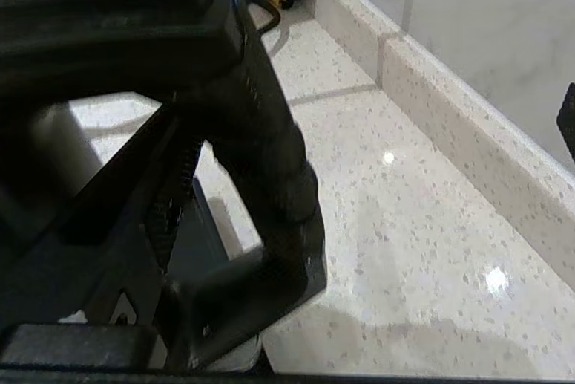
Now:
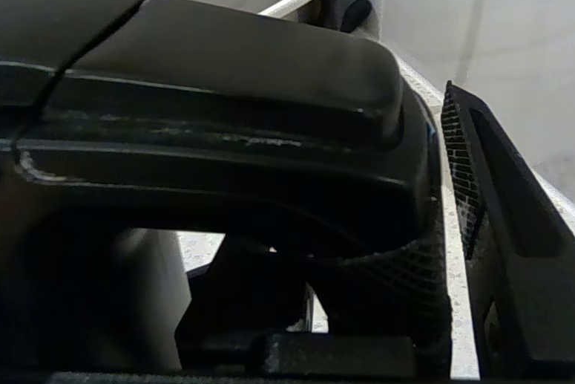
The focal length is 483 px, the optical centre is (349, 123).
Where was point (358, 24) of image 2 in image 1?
out of view
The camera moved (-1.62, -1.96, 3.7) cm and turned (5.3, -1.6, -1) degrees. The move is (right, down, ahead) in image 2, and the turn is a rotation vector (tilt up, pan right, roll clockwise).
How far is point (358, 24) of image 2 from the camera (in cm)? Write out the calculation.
Same point in image 1: out of view, so can't triangulate
Estimated depth: about 35.4 cm
